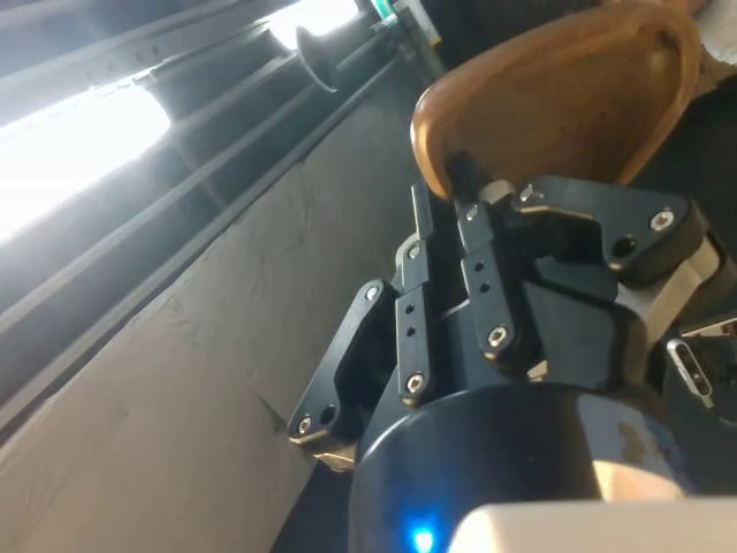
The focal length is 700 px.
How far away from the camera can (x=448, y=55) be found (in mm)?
4446

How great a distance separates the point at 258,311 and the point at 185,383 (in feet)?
1.374

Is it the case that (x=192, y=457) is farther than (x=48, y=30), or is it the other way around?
(x=48, y=30)

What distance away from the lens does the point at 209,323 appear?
2.087 meters

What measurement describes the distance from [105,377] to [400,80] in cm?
285.2

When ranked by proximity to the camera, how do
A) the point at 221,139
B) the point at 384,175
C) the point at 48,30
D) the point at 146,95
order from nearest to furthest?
the point at 48,30
the point at 146,95
the point at 221,139
the point at 384,175

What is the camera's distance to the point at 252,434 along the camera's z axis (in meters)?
2.039

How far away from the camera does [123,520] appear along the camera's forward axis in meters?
1.629

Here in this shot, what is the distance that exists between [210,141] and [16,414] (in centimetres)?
126.7

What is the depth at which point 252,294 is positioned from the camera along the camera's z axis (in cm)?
229.1

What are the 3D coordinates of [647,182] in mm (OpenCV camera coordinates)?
(1063, -406, 2708)

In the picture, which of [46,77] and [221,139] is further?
[221,139]

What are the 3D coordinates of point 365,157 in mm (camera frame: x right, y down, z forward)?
(-26, -626, 3340)

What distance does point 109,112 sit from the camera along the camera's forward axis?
2.140 m

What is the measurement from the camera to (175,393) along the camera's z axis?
1.888m

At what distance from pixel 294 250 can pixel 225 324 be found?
0.529 m

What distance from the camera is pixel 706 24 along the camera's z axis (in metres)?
1.564

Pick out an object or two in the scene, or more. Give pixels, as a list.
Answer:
- cup (554, 103)
